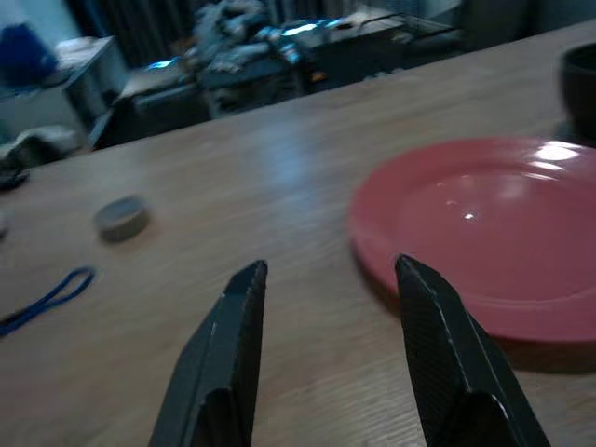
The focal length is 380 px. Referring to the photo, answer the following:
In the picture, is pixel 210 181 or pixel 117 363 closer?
pixel 117 363

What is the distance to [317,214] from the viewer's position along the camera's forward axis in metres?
0.328

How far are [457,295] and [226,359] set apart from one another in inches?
2.04

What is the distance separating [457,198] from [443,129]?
0.443ft

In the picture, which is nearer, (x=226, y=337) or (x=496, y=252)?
(x=226, y=337)

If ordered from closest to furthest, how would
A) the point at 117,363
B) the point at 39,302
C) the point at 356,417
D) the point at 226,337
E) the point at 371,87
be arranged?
the point at 226,337, the point at 356,417, the point at 117,363, the point at 39,302, the point at 371,87

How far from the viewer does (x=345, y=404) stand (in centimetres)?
19.2

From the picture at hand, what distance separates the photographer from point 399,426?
182 mm

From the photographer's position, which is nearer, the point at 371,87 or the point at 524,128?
the point at 524,128

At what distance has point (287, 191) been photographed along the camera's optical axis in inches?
14.57

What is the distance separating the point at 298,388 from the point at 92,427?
4.56 inches

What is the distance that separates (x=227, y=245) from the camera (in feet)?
1.042

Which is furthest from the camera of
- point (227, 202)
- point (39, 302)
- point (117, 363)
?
point (227, 202)

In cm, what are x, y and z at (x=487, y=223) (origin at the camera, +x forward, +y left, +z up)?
(27.9, -13.8, -0.2)

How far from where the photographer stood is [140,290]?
29.2cm

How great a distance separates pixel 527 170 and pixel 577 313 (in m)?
0.160

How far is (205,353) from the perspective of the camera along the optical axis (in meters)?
0.072

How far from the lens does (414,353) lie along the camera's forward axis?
0.301ft

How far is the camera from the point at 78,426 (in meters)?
0.211

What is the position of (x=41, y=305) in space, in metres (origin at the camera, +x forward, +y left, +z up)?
(0.299, 0.204, -0.067)

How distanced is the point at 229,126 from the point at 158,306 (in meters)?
0.342

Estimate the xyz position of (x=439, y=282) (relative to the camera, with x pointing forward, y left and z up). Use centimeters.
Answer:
(9.0, -3.3, -1.4)

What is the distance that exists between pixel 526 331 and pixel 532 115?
30.1cm
